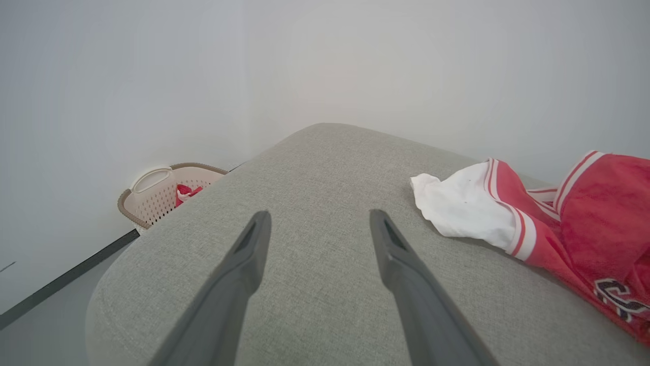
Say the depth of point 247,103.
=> Approx. 0.851 meters.
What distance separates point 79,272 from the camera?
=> Approx. 0.553 meters.
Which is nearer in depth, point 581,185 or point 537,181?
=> Point 581,185.
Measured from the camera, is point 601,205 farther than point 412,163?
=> No.
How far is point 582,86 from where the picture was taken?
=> Approx. 0.469 meters.
